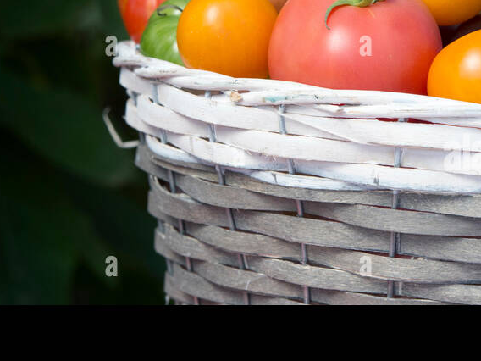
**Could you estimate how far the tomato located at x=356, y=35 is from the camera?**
0.600 m

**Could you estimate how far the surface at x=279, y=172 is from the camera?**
0.600 m

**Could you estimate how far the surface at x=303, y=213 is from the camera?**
0.611 m

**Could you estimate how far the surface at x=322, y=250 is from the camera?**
0.610 m

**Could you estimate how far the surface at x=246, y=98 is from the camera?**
0.590 m

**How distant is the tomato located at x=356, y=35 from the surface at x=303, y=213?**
0.079 m

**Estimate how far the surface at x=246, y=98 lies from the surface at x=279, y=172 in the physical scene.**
0.035 m

